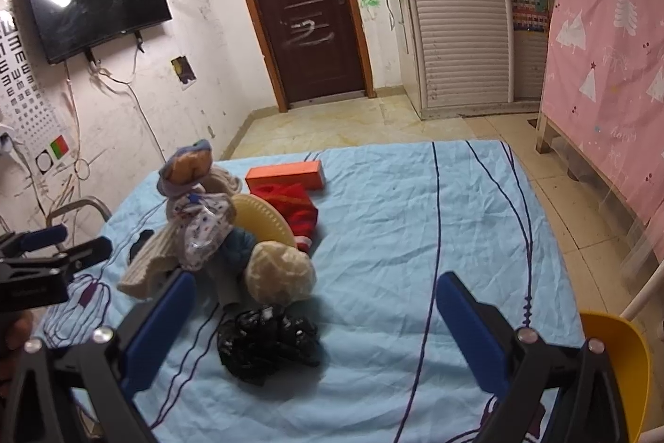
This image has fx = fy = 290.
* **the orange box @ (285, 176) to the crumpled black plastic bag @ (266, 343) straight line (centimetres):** 19.9
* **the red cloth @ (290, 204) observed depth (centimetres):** 27.6
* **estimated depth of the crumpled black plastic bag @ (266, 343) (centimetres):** 16.1
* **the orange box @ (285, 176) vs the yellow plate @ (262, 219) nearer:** yellow plate
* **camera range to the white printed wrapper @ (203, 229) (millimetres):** 202
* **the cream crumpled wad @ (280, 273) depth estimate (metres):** 0.193
